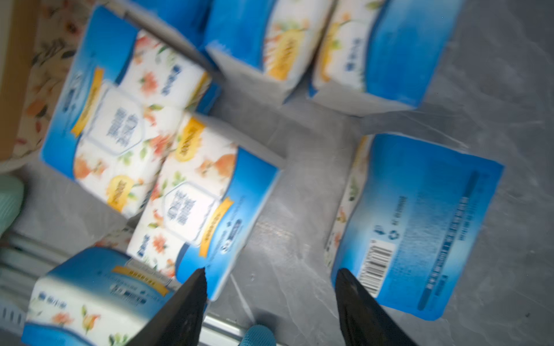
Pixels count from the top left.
1. Does the end effector need a leftward or rightward shift to align with the barcode-up pack at <420, 224>?
right
2. Given the gripper's current pointing direction, how far ahead of the fingertips is the barcode-up pack at <420, 224>?
0.055 m
